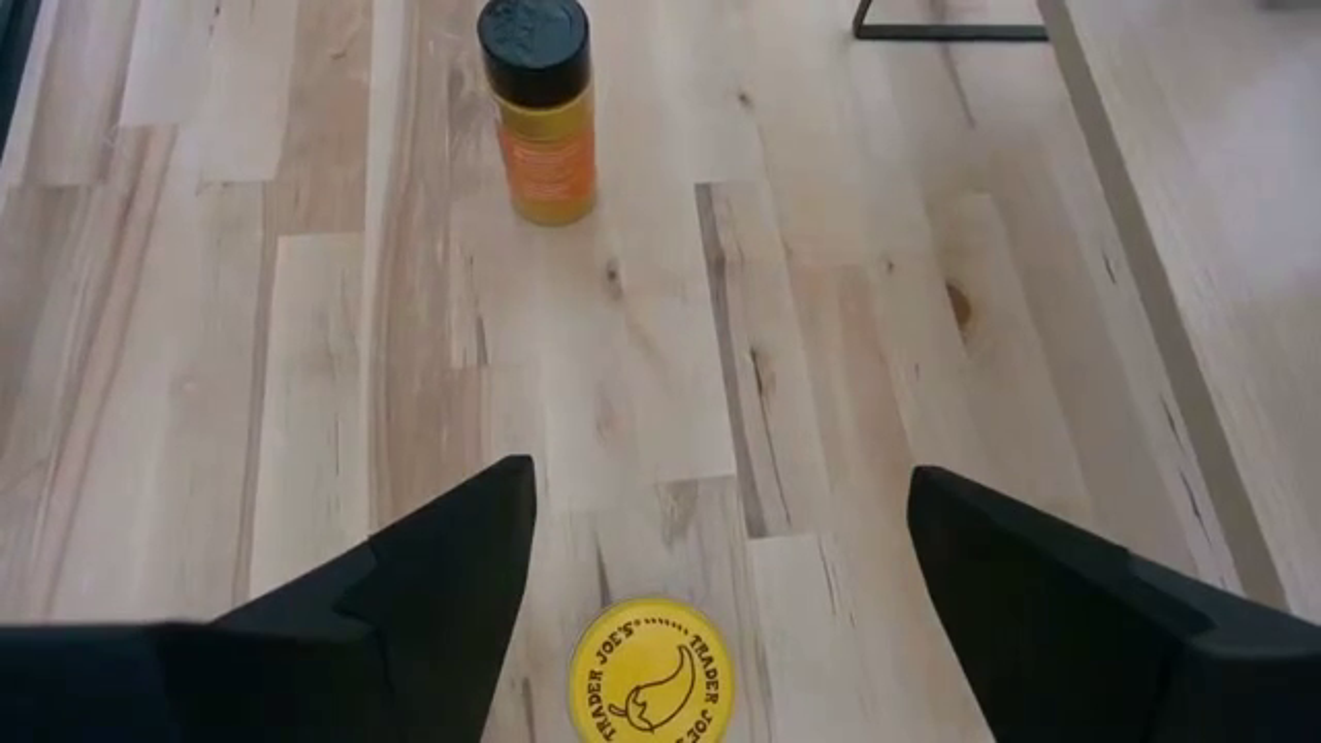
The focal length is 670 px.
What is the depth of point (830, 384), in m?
0.345
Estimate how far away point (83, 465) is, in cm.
30.3
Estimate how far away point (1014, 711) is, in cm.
8.0
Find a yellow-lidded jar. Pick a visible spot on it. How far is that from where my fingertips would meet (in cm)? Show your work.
Where the fingertips would meet: at (728, 490), depth: about 10.9 cm
Yellow-lidded jar: at (653, 671), depth: about 19.2 cm
Forward = object depth - fingertip depth = 19.2 - 10.9 = 8.3 cm
Right of the fingertips: about -1.3 cm
Down from the fingertips: about 6.6 cm
Total distance = sqrt(forward^2 + right^2 + down^2) = sqrt(8.3^2 + (-1.3)^2 + 6.6^2) = 10.7 cm
